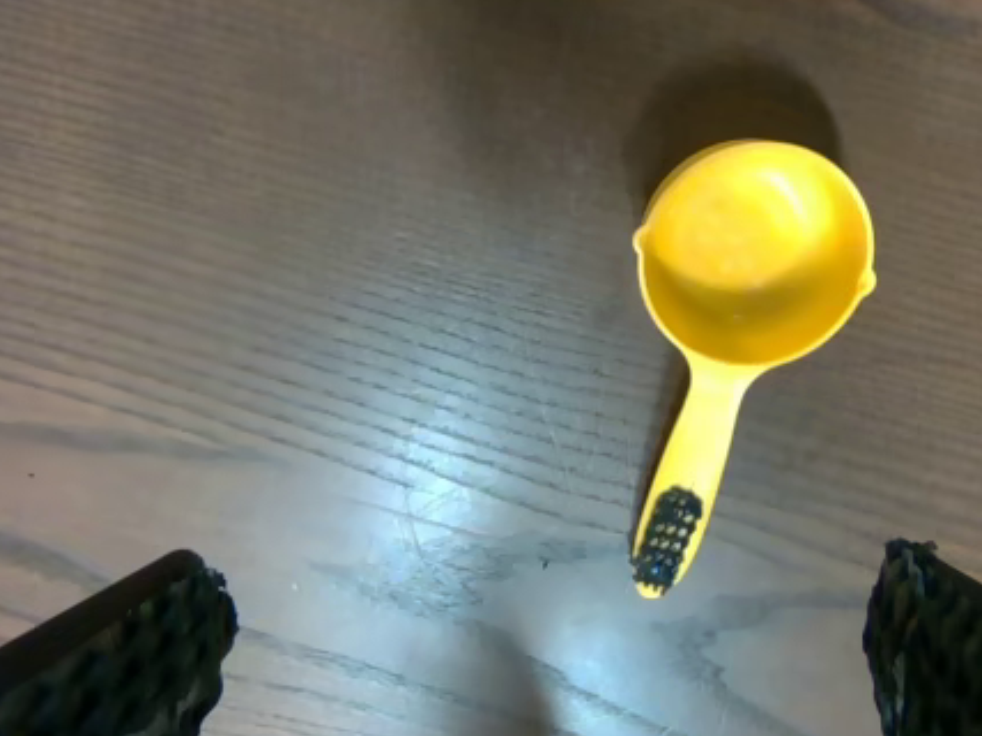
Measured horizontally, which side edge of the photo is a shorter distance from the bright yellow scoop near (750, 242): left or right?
right

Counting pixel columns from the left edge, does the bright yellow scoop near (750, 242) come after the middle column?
yes

